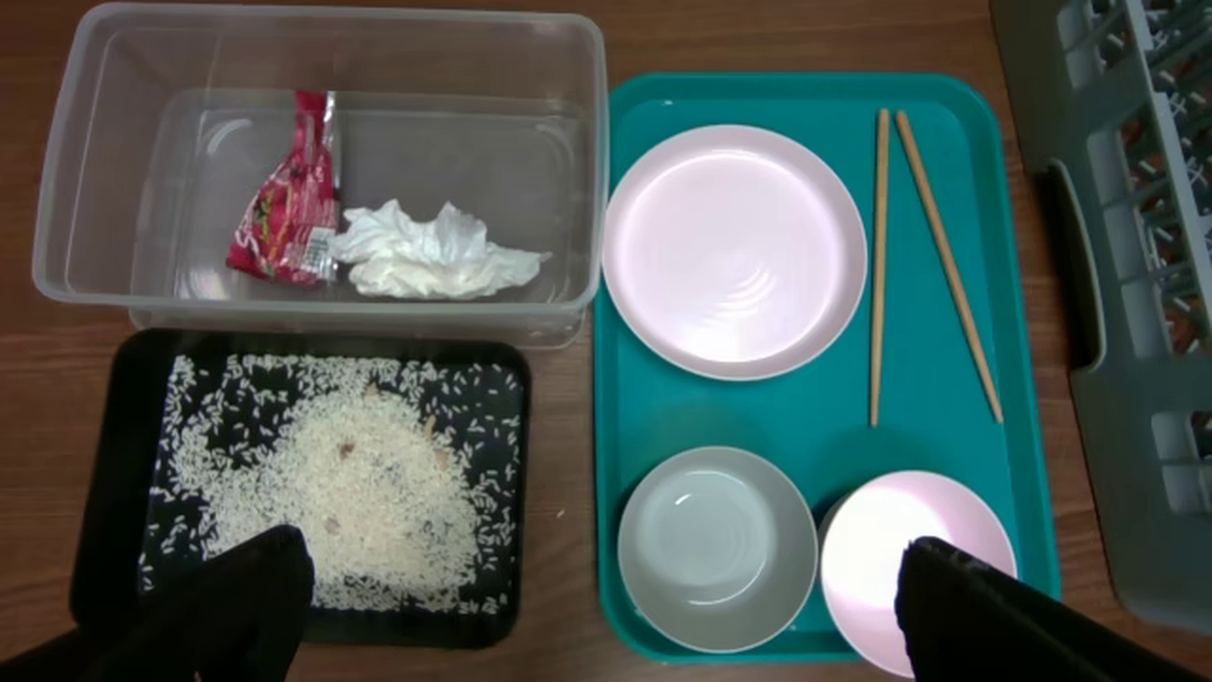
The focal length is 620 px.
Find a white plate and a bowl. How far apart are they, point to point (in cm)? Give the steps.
White plate: at (733, 249), depth: about 44.7 cm
Bowl: at (716, 531), depth: about 41.4 cm
Offset in the image plane: about 19.6 cm
Depth offset = 44.7 - 41.4 = 3.3 cm
Distance = sqrt(offset in the image plane^2 + depth offset^2) = sqrt(19.6^2 + 3.3^2) = 19.9 cm
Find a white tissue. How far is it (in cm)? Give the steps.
Pixel: (436, 258)
Opposite edges: (330, 247), (548, 255)
Apparent size = sqrt((548 - 330)^2 + (255 - 247)^2) = 218 px
Physical size: about 14.0 cm
Depth = focal length * physical size / apparent size = 620 * 14.0 / 218 = 39.8 cm
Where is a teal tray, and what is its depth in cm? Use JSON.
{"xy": [792, 415], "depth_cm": 43.1}
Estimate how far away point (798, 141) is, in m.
0.467
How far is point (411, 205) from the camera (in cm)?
45.2
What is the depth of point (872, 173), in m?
0.464
